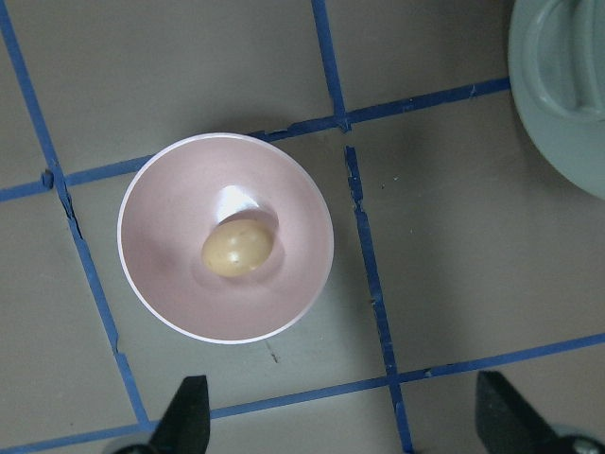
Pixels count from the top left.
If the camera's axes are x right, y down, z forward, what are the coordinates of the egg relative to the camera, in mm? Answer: (-51, 15, 330)
